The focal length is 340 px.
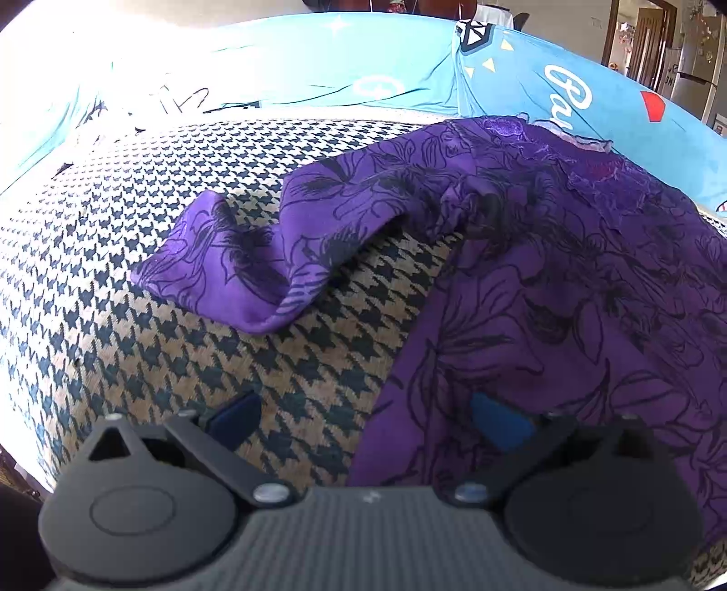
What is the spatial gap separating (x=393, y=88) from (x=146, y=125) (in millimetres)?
451

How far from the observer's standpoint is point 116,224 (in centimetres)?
26.6

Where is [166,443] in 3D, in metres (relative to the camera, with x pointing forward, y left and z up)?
(0.072, 0.053, -0.033)

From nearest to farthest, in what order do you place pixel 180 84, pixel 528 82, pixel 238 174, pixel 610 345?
pixel 610 345 < pixel 238 174 < pixel 528 82 < pixel 180 84

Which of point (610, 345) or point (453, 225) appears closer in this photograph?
point (610, 345)

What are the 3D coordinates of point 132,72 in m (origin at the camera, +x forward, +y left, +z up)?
(0.417, 0.478, 0.484)

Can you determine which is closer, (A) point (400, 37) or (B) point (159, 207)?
(B) point (159, 207)

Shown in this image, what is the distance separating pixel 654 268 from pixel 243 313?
1.165ft

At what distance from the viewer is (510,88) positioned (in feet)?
1.259

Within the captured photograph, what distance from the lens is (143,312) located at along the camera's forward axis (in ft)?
0.642

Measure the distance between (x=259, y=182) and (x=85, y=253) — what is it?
192 mm

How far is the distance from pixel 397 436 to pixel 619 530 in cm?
11.0

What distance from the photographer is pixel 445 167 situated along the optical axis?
0.318 m

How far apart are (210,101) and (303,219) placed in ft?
1.502

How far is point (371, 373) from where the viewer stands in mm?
177

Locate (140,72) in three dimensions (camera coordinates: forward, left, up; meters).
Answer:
(0.419, 0.455, 0.477)

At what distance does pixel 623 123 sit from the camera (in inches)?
14.25

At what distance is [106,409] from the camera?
14.8cm

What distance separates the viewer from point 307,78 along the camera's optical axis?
42.6 cm

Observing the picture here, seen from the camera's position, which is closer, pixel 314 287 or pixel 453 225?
pixel 314 287

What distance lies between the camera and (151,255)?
23.4cm

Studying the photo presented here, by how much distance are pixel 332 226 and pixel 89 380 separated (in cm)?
18.8

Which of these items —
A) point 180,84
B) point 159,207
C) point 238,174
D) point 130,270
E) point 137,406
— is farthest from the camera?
point 180,84
